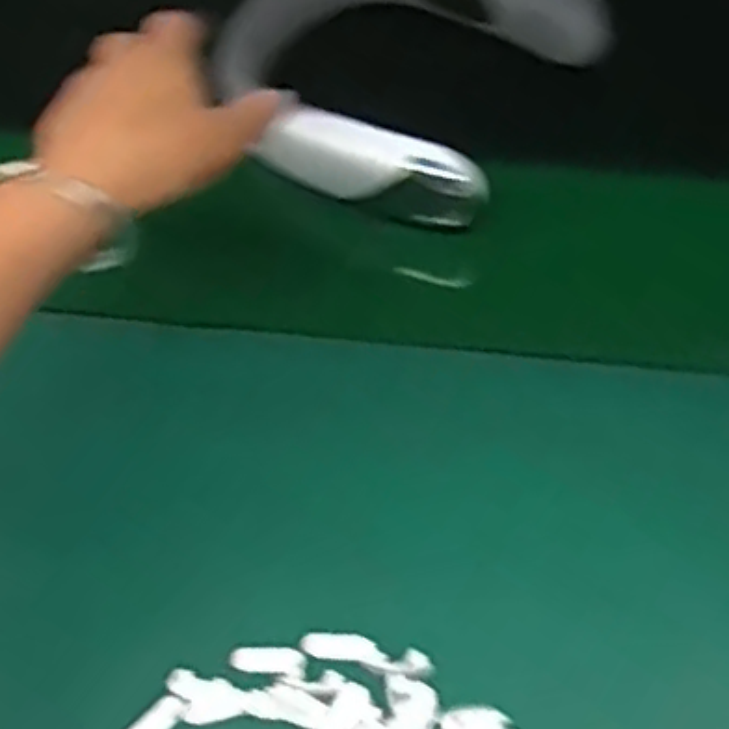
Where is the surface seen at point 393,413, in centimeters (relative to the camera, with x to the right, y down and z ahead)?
(1.5, 2.6, 54.9)

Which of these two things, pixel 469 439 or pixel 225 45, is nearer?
pixel 469 439

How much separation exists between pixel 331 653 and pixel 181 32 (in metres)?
0.298

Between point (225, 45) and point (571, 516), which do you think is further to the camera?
point (225, 45)

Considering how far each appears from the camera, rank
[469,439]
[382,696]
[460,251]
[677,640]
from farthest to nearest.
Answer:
[460,251], [469,439], [677,640], [382,696]

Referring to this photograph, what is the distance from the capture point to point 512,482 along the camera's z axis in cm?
54.5

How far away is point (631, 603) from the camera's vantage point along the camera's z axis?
20.21 inches

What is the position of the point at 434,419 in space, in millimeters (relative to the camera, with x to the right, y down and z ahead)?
(37, 29, 553)

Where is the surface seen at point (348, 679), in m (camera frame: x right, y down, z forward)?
(-0.006, 0.134, 0.448)

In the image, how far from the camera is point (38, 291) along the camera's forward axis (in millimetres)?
418

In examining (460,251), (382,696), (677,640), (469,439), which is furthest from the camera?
(460,251)

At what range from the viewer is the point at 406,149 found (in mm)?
566

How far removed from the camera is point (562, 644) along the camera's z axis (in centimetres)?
51.2

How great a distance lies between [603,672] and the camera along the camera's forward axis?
1.651ft

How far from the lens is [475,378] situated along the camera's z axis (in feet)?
1.825

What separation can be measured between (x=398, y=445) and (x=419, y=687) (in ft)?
0.462

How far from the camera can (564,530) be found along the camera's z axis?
53.2cm

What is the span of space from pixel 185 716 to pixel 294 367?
0.177 metres

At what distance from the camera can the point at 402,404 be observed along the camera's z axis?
0.552m

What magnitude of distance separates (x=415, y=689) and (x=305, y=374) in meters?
0.174

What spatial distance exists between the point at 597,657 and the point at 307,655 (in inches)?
5.88

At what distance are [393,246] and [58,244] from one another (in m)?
0.258

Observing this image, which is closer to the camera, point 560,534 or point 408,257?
point 560,534
